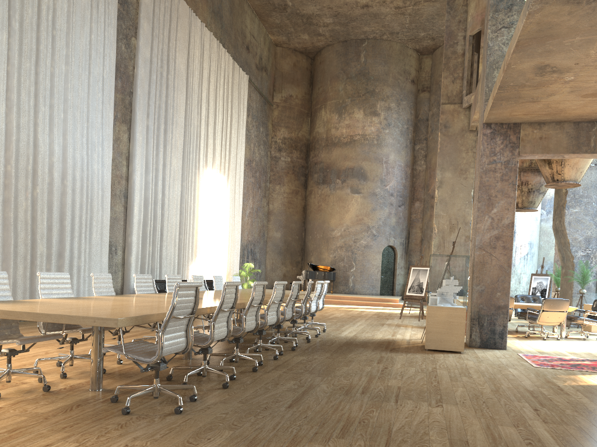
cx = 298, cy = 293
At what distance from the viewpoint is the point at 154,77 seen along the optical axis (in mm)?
13083

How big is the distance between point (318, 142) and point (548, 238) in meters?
11.1

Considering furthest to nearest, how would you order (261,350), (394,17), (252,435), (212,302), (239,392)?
1. (394,17)
2. (261,350)
3. (212,302)
4. (239,392)
5. (252,435)

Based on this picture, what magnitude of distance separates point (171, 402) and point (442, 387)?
2.84 meters

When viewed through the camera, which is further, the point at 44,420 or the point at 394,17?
the point at 394,17

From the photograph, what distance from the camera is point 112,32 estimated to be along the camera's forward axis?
11341 millimetres

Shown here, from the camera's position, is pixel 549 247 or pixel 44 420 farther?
pixel 549 247

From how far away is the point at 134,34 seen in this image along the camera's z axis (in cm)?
1248

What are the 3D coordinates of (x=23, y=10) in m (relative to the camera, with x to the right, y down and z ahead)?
(-4.76, -4.89, 8.85)

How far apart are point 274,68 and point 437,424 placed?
74.7 ft

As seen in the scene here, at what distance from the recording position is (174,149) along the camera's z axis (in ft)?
47.2

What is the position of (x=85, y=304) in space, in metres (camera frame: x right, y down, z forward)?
(-1.90, 0.11, 4.59)

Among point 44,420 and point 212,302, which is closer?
point 44,420

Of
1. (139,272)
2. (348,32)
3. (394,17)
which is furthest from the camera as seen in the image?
(348,32)

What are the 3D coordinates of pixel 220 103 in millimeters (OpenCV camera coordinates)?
(-2637, -6406, 17357)

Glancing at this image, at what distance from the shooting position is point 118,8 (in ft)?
38.6

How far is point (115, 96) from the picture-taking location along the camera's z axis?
11840 mm

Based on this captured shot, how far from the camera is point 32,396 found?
4.26 m

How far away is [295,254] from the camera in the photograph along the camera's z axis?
24.7 meters

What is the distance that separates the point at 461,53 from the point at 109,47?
10178mm

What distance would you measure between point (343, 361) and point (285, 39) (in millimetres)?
20268

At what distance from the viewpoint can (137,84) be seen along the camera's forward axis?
40.9ft

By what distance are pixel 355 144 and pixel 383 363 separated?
57.7 ft
